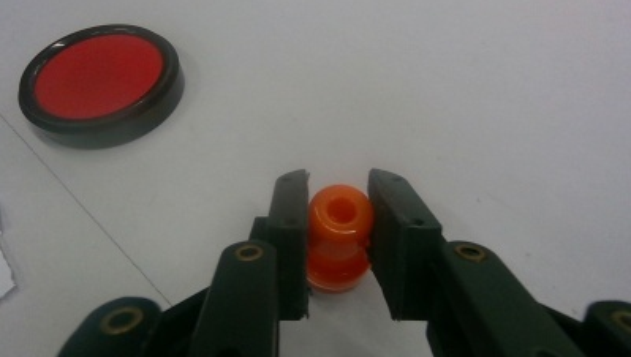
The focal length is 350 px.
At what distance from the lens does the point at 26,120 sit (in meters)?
0.153

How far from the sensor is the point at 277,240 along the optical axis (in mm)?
73

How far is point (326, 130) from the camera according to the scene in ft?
0.507

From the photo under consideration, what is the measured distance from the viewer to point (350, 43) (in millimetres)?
186

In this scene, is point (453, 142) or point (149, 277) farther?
point (453, 142)

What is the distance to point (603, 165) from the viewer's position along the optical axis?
150 millimetres

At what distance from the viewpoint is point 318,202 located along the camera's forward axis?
0.088m

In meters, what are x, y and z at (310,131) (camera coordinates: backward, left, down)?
(-0.154, 0.002, -0.021)

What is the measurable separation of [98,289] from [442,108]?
160 millimetres

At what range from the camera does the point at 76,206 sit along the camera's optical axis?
0.132m

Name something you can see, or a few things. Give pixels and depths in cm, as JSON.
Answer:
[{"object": "small orange plastic spool", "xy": [337, 234], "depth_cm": 8.5}]

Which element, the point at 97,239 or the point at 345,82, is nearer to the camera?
the point at 97,239

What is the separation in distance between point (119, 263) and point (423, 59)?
16.8cm

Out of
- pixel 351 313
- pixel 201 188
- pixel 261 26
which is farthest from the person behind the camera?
pixel 261 26

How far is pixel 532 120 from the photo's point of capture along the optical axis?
0.529ft

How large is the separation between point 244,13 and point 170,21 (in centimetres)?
4.2

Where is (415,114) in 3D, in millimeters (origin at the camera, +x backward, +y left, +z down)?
(-161, -46, -30)

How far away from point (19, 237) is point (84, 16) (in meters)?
0.135
